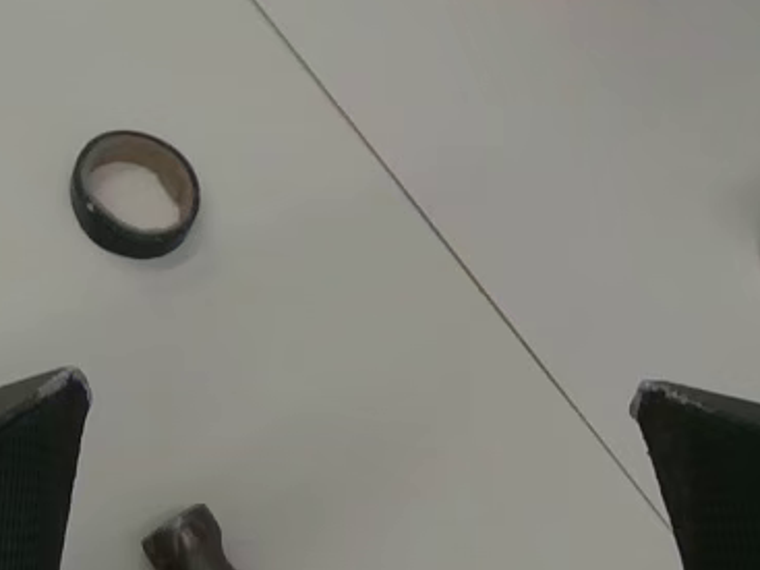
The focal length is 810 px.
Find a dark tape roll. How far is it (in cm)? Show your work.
Pixel: (119, 146)
Edge pixels: (74, 175), (196, 215)
Apparent size = √((196 - 74)² + (215 - 175)²) = 128 px
Physical size ≈ 4.0 cm
Depth = focal length · physical size / apparent size = 810 · 4.0 / 128 = 25.3 cm
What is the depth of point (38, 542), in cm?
8.4
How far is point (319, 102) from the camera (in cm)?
31.8
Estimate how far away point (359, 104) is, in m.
0.327
